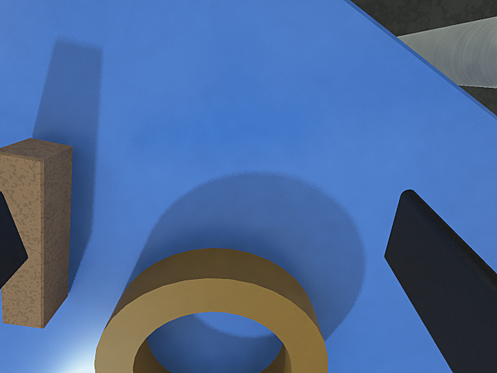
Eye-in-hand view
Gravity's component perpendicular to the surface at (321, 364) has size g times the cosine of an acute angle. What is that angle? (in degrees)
0°.
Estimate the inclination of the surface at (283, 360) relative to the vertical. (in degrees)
0°.
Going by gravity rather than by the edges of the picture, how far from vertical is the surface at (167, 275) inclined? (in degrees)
0°.
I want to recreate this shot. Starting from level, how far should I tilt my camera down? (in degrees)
70°.
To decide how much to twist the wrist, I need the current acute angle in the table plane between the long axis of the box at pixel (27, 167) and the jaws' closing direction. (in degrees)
78°.
